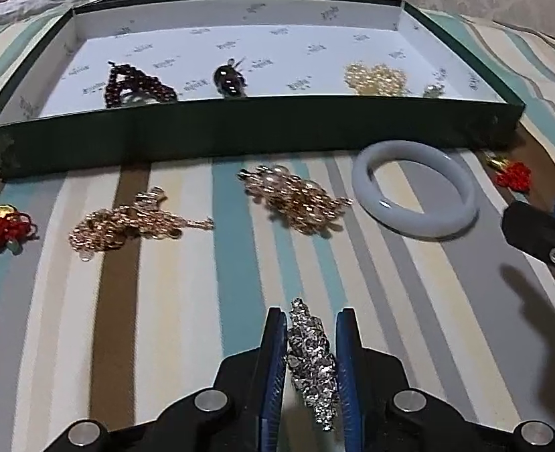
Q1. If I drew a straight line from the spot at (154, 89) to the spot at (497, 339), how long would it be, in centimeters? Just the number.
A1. 24.5

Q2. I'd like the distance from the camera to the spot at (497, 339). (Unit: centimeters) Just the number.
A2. 15.1

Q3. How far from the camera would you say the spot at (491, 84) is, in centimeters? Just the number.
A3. 25.8

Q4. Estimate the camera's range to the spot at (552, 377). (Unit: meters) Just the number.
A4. 0.136

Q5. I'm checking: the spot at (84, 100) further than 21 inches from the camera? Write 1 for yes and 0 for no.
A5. 0

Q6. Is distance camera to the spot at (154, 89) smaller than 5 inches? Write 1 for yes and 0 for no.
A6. 0

